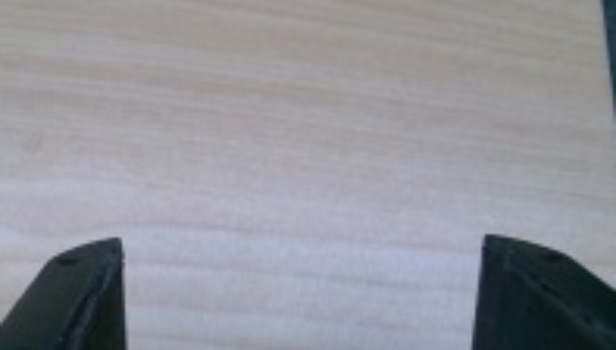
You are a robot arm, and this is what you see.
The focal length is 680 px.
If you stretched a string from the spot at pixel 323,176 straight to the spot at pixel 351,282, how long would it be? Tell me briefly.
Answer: Approximately 32 mm.
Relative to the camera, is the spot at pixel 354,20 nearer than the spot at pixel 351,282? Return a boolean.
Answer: False
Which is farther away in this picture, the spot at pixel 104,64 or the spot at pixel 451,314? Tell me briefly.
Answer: It would be the spot at pixel 104,64.
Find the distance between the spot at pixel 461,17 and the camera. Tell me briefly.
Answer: The camera is 218 mm from the spot at pixel 461,17.
